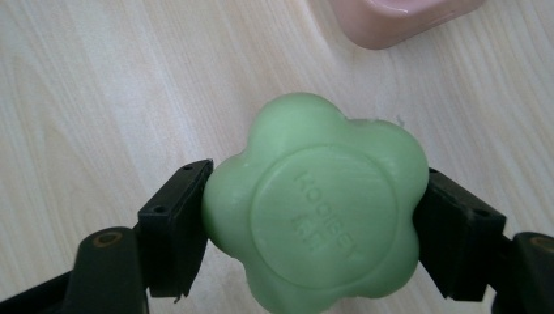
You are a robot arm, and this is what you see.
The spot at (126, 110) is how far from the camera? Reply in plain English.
The z-distance from the camera to the spot at (126, 110) is 6.2 inches.

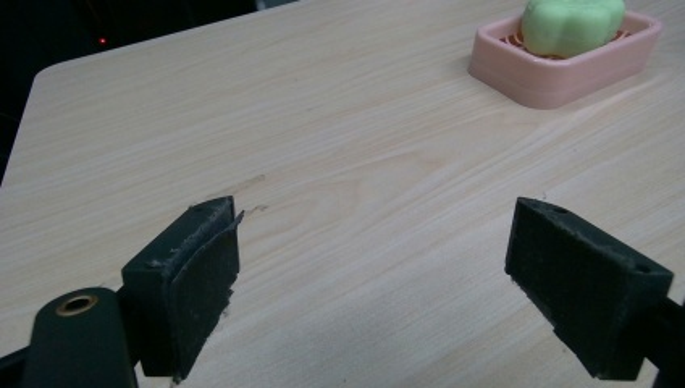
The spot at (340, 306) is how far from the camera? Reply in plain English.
The z-distance from the camera to the spot at (340, 306) is 6.5 inches.

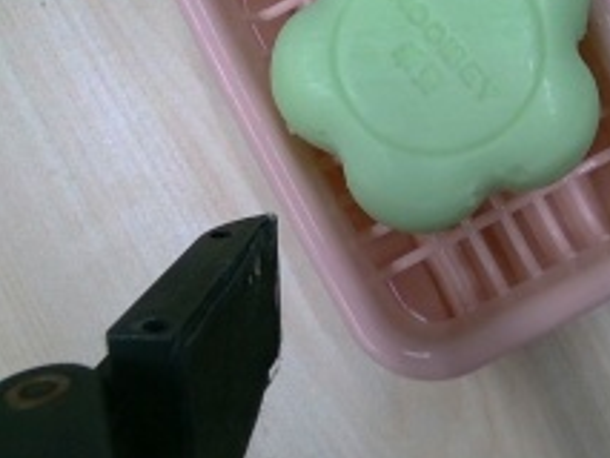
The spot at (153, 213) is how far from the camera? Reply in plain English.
The z-distance from the camera to the spot at (153, 213) is 7.1 inches.

